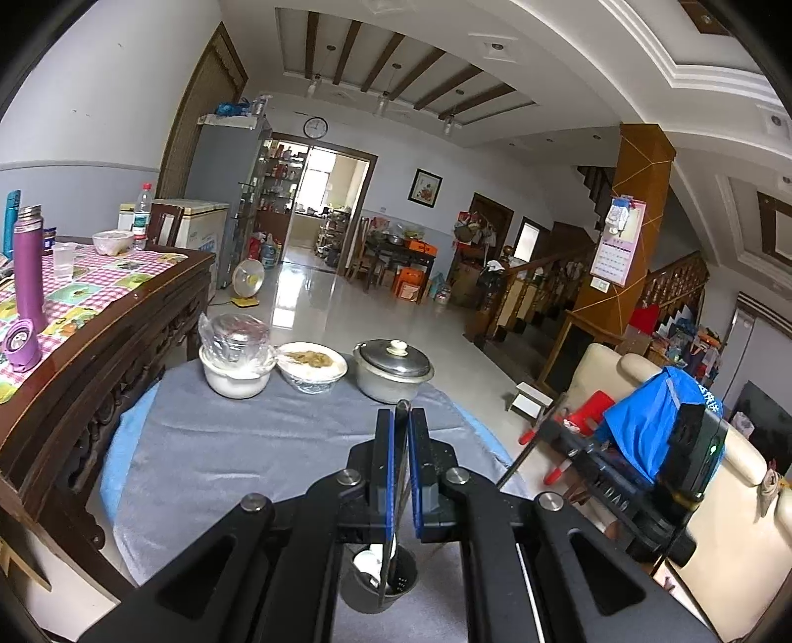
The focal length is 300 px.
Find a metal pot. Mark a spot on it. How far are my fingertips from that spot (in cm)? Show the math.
Where the fingertips would meet: pixel (394, 419), depth: about 13.1 cm
Metal pot: pixel (391, 369), depth: about 74.5 cm
Forward = object depth - fingertip depth = 74.5 - 13.1 = 61.4 cm
Right of the fingertips: about -0.8 cm
Down from the fingertips: about 3.9 cm
Straight-line distance = sqrt(forward^2 + right^2 + down^2) = sqrt(61.4^2 + (-0.8)^2 + 3.9^2) = 61.5 cm
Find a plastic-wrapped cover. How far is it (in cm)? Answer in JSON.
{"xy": [235, 340], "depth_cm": 55.4}
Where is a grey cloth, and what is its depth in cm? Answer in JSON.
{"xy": [207, 449], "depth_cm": 44.6}
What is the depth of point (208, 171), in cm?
217.3
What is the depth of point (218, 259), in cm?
240.5
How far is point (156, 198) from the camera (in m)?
1.702
